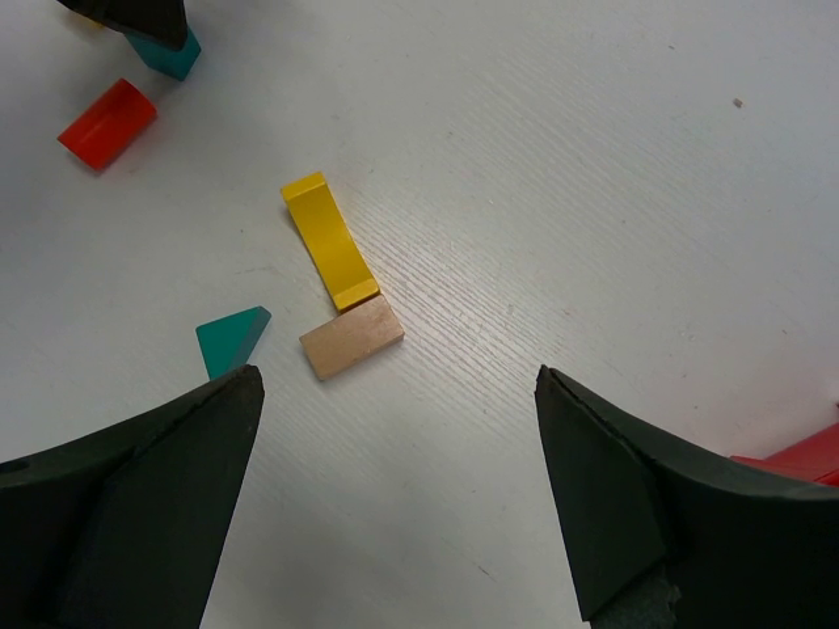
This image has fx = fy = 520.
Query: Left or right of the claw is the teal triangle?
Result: Pretty sure it's left.
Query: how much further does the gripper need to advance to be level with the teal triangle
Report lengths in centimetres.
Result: 7.7cm in the pointing direction.
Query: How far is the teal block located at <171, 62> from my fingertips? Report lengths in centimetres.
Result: Something like 26.1cm.
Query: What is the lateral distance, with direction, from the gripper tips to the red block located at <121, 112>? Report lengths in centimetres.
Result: 16.3cm left or so.
